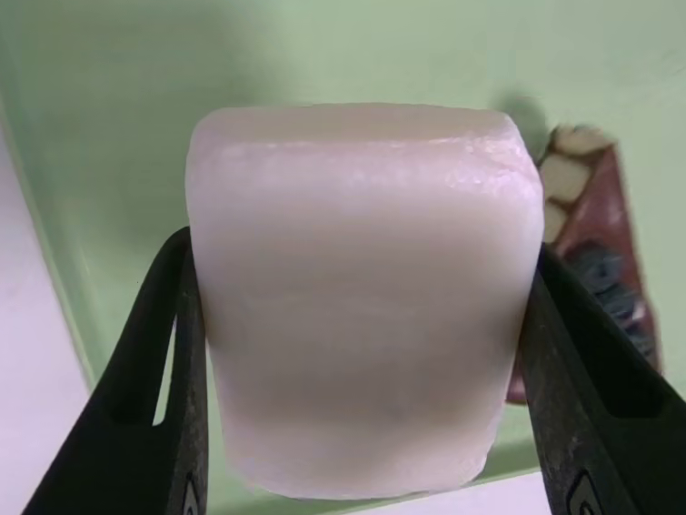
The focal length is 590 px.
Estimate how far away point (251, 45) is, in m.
0.200
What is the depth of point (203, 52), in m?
0.199
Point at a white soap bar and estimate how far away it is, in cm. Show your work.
Position in the image: (358, 297)
Edges: (202, 306), (527, 296)
Size in the image = √((527 − 202)² + (306 − 296)²) = 325 px
Real size ≈ 6.3 cm
Depth = focal length × real size ÷ size in the image = 590 × 6.3 ÷ 325 = 11.4 cm
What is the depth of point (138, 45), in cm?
19.6
